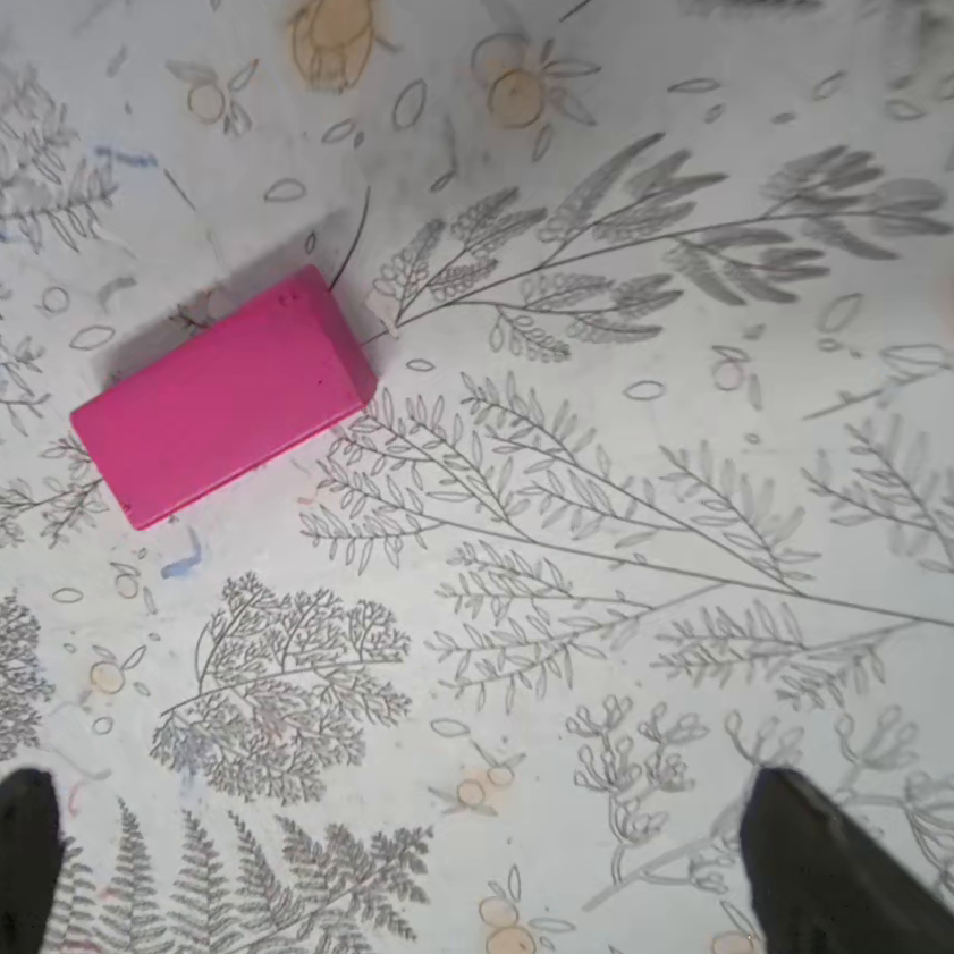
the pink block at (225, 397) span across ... 0.028 metres
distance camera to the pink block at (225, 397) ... 0.158 metres
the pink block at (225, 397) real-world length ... 0.062 metres
